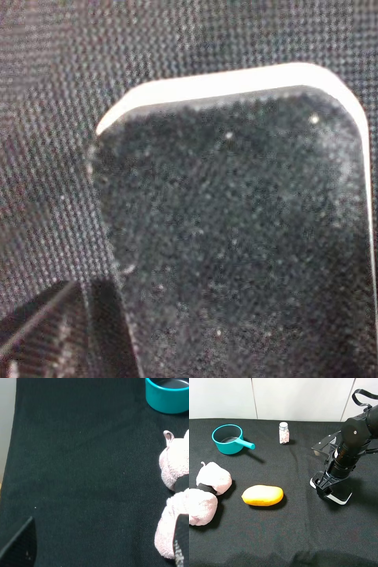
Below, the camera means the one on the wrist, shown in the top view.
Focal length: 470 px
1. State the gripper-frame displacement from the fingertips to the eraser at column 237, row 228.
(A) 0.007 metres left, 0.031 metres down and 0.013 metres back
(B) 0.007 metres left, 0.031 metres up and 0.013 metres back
(B) 0.007 metres left, 0.031 metres up and 0.013 metres back
